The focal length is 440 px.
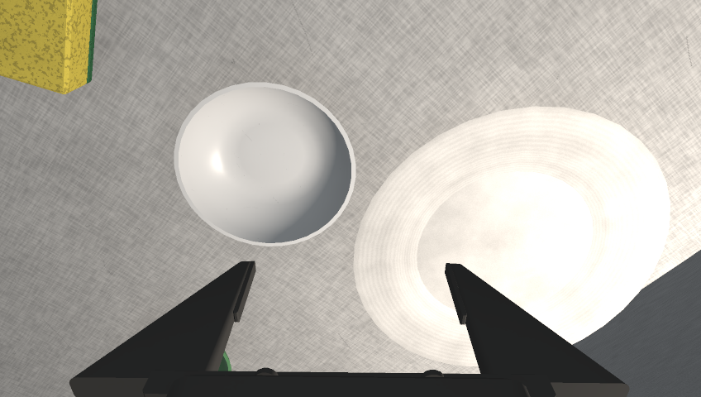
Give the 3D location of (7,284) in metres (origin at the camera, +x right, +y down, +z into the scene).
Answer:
(-0.302, 0.075, 0.384)

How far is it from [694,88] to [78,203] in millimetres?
478

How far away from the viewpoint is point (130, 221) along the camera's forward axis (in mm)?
358

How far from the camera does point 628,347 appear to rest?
178.6cm

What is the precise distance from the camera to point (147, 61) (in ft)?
0.98

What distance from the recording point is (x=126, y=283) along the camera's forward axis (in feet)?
1.27

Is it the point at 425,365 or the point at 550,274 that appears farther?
the point at 425,365

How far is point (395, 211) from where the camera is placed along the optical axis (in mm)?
348

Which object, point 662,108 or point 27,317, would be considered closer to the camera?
point 662,108

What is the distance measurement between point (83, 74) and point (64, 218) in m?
0.13

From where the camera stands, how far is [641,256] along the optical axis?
0.38 meters

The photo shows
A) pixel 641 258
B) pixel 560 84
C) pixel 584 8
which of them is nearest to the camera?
pixel 584 8

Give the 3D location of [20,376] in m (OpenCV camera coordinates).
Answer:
(-0.332, 0.179, 0.440)

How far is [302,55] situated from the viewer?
0.985 feet

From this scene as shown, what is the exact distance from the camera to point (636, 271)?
0.39 metres

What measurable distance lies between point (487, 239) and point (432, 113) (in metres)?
0.12

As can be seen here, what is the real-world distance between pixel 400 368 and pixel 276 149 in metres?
0.27
